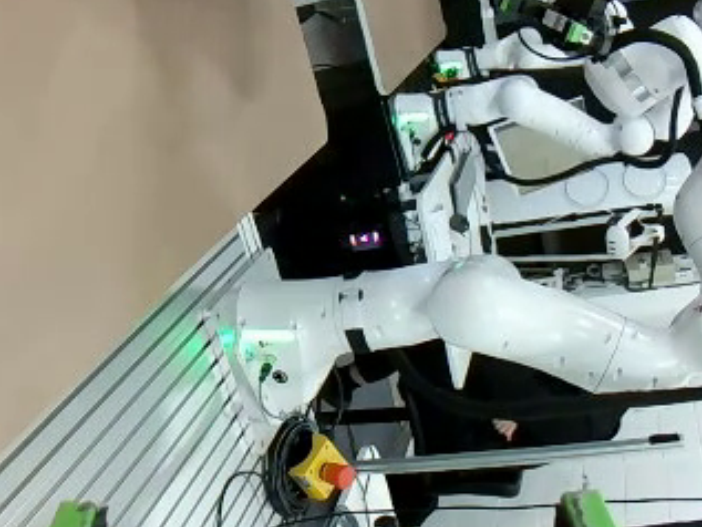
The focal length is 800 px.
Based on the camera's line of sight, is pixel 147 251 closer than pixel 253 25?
Yes

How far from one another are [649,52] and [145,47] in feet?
2.107

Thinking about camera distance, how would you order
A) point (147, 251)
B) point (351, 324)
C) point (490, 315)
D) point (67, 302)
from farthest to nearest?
point (351, 324) > point (490, 315) > point (147, 251) > point (67, 302)

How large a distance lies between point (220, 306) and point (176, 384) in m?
0.158

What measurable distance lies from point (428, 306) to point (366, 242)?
1.982 metres

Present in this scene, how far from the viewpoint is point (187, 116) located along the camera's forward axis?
80.7 cm

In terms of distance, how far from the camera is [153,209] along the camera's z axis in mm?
723

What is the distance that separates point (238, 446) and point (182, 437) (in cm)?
14.1

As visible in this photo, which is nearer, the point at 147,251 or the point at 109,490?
the point at 147,251

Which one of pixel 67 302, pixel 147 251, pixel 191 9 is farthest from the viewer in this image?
pixel 191 9

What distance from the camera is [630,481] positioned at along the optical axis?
3.114m

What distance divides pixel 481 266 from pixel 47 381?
618mm

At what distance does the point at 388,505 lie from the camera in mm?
1495

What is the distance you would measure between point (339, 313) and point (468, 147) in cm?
175.6

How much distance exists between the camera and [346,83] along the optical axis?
2.173 meters

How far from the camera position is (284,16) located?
3.622 feet

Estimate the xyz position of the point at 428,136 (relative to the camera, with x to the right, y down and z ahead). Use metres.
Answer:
(0.211, -0.347, 2.166)

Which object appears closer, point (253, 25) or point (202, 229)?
point (202, 229)

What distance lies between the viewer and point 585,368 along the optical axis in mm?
960

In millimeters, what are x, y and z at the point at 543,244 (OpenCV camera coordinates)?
(1222, -124, 5005)

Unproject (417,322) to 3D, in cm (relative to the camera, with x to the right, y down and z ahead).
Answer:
(8.8, 7.7, 105.8)

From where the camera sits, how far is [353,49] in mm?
2157

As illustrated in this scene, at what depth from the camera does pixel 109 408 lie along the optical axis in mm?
837
